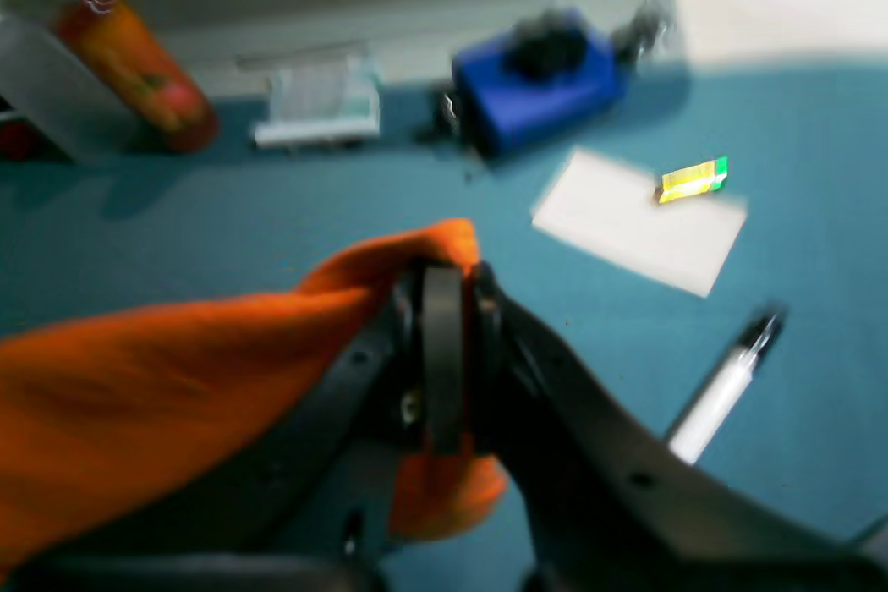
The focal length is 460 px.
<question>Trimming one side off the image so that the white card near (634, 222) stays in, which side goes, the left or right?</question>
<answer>left</answer>
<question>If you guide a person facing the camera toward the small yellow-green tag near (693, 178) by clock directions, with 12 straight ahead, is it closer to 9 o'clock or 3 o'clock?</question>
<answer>9 o'clock</answer>
